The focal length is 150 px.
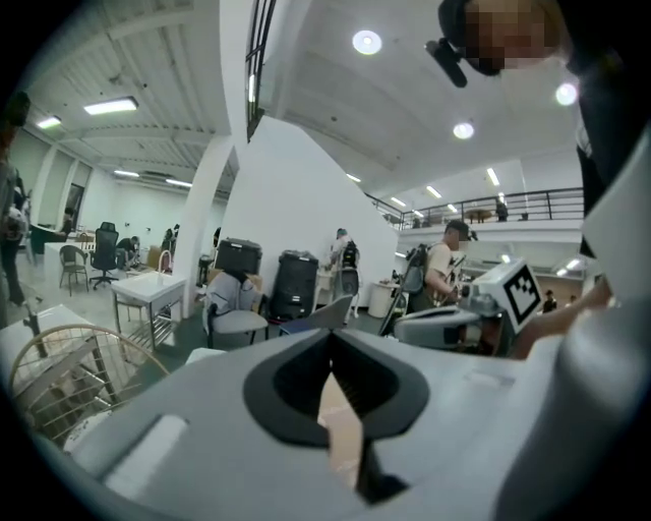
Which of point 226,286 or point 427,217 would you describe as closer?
point 226,286

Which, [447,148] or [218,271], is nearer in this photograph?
[218,271]

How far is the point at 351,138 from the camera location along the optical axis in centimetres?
515.5

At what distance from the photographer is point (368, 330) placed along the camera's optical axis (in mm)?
2551

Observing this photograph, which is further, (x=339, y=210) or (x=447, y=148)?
(x=447, y=148)

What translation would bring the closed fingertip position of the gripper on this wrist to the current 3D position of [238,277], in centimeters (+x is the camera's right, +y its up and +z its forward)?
(-84.3, -17.2, 121.4)

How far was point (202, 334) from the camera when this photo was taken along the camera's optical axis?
1290mm

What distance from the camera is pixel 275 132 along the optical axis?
8.239ft

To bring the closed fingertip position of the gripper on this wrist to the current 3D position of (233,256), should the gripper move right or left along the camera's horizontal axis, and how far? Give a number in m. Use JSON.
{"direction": "left", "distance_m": 1.169}

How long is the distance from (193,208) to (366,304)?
3788 mm

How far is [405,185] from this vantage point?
6.50m

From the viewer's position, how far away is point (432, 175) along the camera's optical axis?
17.183 feet

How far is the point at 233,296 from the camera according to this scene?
4.158ft

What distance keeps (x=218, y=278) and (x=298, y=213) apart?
1.95m

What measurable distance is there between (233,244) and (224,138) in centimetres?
139.0

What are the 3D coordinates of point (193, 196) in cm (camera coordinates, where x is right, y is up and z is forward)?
(-153.2, 65.5, 137.5)

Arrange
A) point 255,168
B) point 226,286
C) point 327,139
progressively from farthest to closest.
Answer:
1. point 327,139
2. point 255,168
3. point 226,286

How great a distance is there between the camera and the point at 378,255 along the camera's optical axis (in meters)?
3.69

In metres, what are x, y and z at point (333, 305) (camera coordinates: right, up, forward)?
(0.045, -0.359, 1.014)

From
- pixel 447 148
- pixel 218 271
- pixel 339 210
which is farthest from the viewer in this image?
pixel 447 148

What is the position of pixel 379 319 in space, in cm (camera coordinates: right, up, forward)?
(118.4, -145.7, 313.7)

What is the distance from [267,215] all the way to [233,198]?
65.7 cm

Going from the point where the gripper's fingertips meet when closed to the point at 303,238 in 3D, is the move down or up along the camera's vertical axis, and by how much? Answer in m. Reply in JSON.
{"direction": "up", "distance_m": 0.338}

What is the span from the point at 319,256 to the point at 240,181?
204.0cm

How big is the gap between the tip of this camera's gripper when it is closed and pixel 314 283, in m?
2.17

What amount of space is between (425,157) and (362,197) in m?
4.43

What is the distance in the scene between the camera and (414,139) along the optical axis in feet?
14.27
